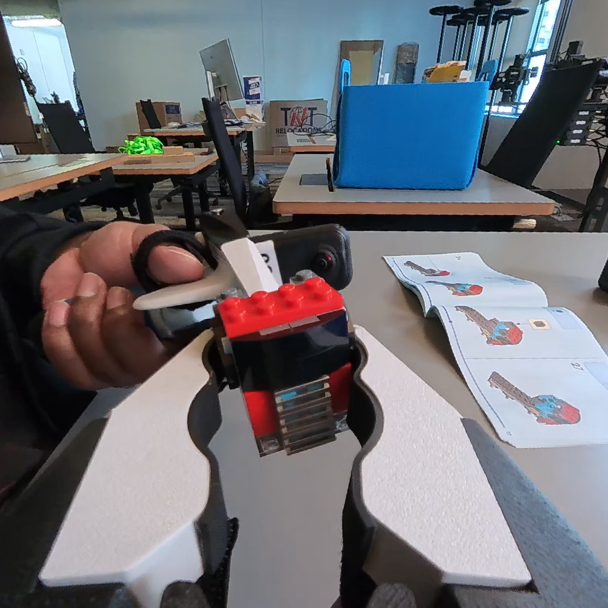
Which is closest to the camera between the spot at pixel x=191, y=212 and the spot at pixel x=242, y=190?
the spot at pixel x=242, y=190
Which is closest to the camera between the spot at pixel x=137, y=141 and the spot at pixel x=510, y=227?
the spot at pixel x=510, y=227
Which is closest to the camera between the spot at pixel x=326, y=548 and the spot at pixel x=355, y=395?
the spot at pixel x=355, y=395
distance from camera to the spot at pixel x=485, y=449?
roughly 0.08 m
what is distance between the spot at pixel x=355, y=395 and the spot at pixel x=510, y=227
roughly 1.32 m
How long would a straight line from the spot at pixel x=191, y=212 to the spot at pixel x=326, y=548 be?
roughly 3.84 m
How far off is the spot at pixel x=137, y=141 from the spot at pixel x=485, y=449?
roughly 3.50 m
